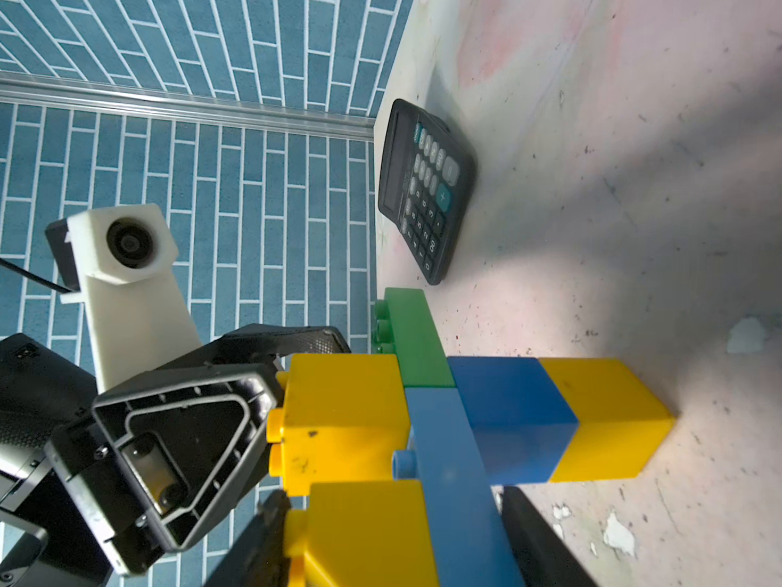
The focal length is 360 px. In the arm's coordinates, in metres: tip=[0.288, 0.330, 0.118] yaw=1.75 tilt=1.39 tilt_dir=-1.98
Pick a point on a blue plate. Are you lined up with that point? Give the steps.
Blue plate: pixel (458, 498)
Spot straight below the gripper: (713, 475)
Error right in the image: about 0.013 m, ignoring height (the point only appears left of the landing spot because of the viewpoint)
Error up in the image: about 0.006 m, ignoring height (the point only appears below the landing spot because of the viewpoint)
Image right, in the arm's axes = (cos(yaw), sin(yaw)) = (cos(1.75), sin(1.75)) = (-0.178, 0.984)
Image up, in the arm's axes = (-sin(yaw), cos(yaw)) = (-0.984, -0.178)
Move = error right * image right + error up * image up = 0.013 * (-0.178, 0.984) + 0.006 * (-0.984, -0.178) = (-0.008, 0.012) m
New position = tip + move = (0.288, 0.330) + (-0.008, 0.012) = (0.280, 0.342) m
Length of the move = sqrt((-0.008)^2 + 0.012^2) = 0.014 m
Lined up (within 0.02 m)? 0.014 < 0.02, so yes
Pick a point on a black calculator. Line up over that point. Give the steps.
Black calculator: pixel (426, 187)
Spot straight below the gripper: (713, 475)
Error right in the image: about -0.208 m
Error up in the image: about 0.171 m
Image right, in the arm's axes = (cos(yaw), sin(yaw)) = (cos(1.75), sin(1.75)) = (-0.178, 0.984)
Image up, in the arm's axes = (-sin(yaw), cos(yaw)) = (-0.984, -0.178)
Move = error right * image right + error up * image up = -0.208 * (-0.178, 0.984) + 0.171 * (-0.984, -0.178) = (-0.131, -0.235) m
New position = tip + move = (0.288, 0.330) + (-0.131, -0.235) = (0.157, 0.095) m
Length of the move = sqrt((-0.131)^2 + (-0.235)^2) = 0.269 m
Lined up already (within 0.02 m)? 0.269 >= 0.02, so no
